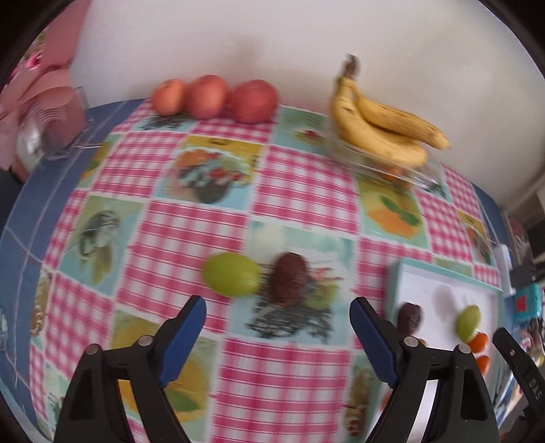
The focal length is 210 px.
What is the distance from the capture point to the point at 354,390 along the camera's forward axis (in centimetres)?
15.9

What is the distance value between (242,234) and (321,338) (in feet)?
0.420

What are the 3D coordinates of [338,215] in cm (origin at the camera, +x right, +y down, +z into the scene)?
(7.2, -2.8, 23.1)

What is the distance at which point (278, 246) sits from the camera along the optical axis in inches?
8.27

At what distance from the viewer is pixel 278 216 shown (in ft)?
0.728

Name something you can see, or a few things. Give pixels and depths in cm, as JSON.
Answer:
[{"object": "dark avocado", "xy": [288, 282], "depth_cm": 17.4}, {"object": "green fruit", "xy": [231, 278], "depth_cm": 16.2}]

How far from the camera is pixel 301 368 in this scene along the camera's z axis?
6.52 inches

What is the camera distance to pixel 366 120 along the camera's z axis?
23.3 cm

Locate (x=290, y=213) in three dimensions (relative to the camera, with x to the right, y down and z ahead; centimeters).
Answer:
(1.5, -2.9, 22.5)

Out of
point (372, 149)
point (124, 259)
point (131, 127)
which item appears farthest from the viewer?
point (131, 127)

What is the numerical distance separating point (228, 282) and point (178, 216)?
101mm

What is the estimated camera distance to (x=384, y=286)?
0.209 meters

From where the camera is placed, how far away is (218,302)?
182 mm

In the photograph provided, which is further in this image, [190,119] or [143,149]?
[190,119]

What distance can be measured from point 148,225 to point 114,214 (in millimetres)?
58

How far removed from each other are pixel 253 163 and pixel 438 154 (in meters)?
0.412

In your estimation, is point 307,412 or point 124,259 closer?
point 307,412

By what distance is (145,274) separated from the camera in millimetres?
181
